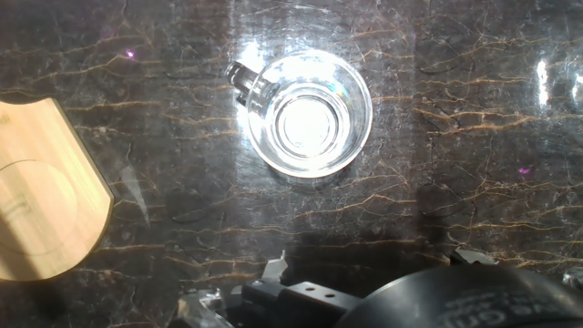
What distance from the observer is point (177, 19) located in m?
0.422

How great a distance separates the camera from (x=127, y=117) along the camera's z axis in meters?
0.424

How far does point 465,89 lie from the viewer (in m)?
0.422

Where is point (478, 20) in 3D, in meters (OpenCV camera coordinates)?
(0.184, -0.148, 0.421)

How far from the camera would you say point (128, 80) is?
0.424m

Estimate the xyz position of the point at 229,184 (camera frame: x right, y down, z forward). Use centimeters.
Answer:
(-7.1, 1.8, 42.5)

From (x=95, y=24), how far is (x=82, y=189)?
0.169 metres

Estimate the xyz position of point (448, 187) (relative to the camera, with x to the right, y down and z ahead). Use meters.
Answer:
(0.155, 0.021, 0.424)

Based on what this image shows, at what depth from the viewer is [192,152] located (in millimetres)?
425

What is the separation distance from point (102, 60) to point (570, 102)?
48.0 centimetres

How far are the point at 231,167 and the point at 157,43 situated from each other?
147mm

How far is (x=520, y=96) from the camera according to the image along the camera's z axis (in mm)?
422

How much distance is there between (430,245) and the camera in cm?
42.6

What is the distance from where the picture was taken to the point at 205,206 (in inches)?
16.77

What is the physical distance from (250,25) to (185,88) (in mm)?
93

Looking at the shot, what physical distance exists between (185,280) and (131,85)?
20.8cm

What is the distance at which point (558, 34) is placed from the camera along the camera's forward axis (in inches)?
16.55

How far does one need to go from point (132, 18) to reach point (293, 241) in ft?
0.924
